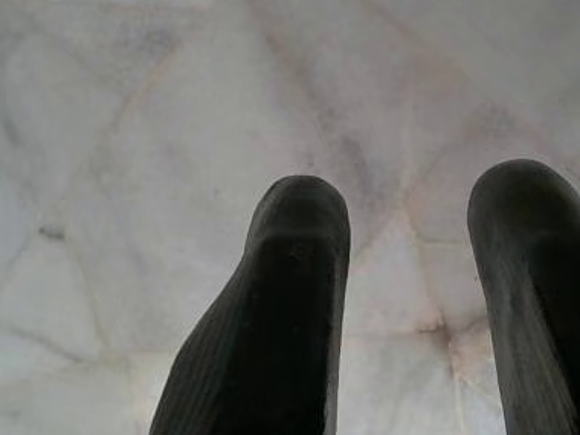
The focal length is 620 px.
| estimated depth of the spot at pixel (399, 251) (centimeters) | 65.5 |
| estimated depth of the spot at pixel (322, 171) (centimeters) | 66.8 |
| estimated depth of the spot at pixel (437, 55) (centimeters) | 62.0 |
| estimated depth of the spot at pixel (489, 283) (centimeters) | 8.9 |
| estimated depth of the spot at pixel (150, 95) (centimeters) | 71.5 |
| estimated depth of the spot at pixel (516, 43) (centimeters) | 59.7 |
